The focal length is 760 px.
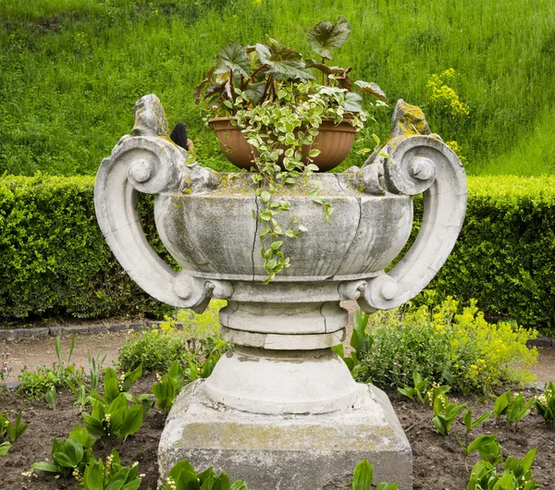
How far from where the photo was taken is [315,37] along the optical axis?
3.46m

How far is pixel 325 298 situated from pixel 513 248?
4.79 metres

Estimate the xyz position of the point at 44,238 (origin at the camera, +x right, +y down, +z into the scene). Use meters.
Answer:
(-2.43, -0.06, 7.87)

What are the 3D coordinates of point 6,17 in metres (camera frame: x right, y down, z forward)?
(-6.33, -5.34, 17.67)

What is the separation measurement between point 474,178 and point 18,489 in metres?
7.02

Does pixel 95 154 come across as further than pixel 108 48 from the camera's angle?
No

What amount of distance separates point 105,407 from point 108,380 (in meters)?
0.25

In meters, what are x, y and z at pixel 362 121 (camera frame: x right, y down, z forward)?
(0.39, -0.57, 3.48)

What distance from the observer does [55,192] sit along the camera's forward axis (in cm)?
783

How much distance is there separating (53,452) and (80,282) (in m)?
4.94

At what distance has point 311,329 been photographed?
3451 millimetres

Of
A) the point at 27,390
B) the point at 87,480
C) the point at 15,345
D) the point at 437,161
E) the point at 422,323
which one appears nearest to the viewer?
the point at 87,480

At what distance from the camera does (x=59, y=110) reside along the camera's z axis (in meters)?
14.2

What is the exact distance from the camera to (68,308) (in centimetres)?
811

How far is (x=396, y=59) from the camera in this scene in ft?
51.3

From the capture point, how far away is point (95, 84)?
15.0 meters

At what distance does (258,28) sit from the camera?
671 inches

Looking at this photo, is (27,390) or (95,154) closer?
(27,390)

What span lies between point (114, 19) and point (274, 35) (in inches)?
158

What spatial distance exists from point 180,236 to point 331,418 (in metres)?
1.05

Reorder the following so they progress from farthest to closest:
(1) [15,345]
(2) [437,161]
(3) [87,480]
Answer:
(1) [15,345] → (2) [437,161] → (3) [87,480]

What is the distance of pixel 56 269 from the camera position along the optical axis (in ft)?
26.1

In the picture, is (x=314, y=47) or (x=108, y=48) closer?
(x=314, y=47)
